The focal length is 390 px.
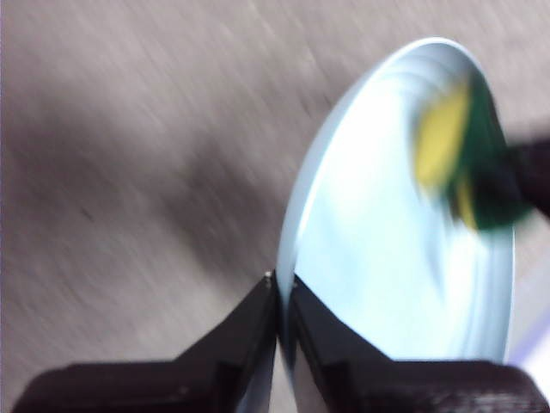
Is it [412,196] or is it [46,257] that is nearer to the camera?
[412,196]

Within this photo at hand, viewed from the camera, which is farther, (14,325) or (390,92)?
(14,325)

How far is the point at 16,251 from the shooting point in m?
0.226

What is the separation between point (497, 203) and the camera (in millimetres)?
207

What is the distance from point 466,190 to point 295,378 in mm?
151

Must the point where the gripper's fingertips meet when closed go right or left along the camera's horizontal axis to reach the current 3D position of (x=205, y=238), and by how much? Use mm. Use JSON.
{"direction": "left", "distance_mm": 52}

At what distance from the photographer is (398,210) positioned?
187mm

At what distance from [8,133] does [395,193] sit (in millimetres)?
224

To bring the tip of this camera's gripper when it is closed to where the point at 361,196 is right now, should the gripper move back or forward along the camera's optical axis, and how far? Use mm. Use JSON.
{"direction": "forward", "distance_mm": 34}

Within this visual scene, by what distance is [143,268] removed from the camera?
0.250 meters

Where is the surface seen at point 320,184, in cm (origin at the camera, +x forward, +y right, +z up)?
(14.7, 1.4, 0.9)

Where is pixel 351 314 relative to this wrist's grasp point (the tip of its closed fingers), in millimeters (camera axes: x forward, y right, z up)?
(34, 30, -19)

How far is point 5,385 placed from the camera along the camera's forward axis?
8.23 inches

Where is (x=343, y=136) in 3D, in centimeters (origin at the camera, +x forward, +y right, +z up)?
(15.0, 2.4, 2.7)

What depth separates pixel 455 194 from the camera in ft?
0.689

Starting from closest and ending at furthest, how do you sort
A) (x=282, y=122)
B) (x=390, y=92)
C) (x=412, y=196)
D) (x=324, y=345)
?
(x=324, y=345), (x=390, y=92), (x=412, y=196), (x=282, y=122)

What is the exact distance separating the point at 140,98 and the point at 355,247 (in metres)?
0.176

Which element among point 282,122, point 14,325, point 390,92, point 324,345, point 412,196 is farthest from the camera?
point 282,122

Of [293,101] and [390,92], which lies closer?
[390,92]

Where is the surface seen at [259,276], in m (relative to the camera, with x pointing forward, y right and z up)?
(0.276, -0.015, -0.049)

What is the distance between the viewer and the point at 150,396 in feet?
0.171

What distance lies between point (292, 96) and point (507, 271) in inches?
7.65

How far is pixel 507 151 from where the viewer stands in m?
0.208

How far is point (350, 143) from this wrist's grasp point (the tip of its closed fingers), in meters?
0.063

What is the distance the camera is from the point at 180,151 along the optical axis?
267 mm

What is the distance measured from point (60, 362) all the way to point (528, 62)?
541 mm

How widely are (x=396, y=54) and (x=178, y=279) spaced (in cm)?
18.9
